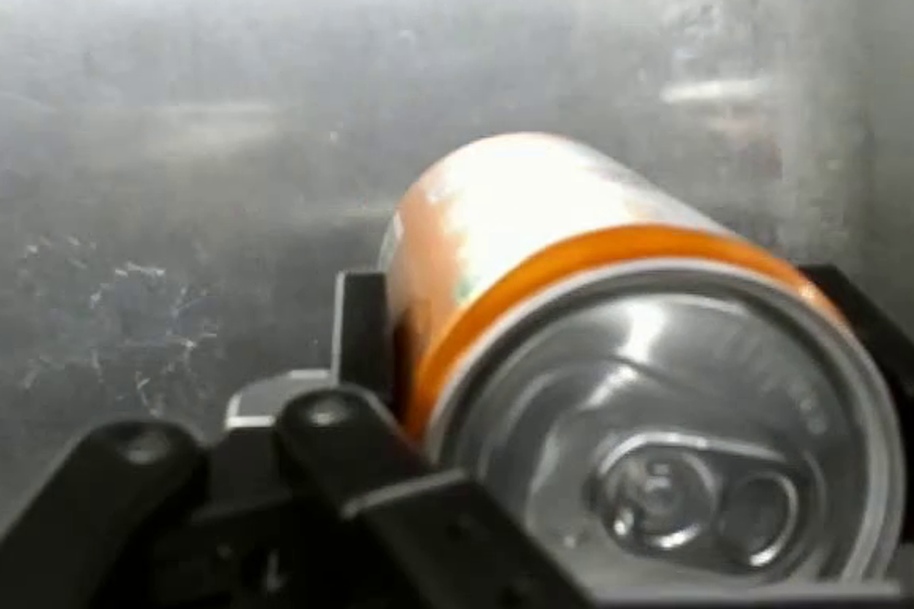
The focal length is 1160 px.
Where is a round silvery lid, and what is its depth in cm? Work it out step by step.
Pixel: (674, 415)
Endpoints: (440, 436), (893, 415)
Apparent size = sqrt((893 - 440)**2 + (436 - 415)**2) = 453 px
Real size ~ 5.2 cm
Depth = focal length * real size / apparent size = 1160 * 5.2 / 453 = 13.3 cm
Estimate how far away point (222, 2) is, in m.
0.25
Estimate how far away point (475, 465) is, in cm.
13.7
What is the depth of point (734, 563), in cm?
13.9
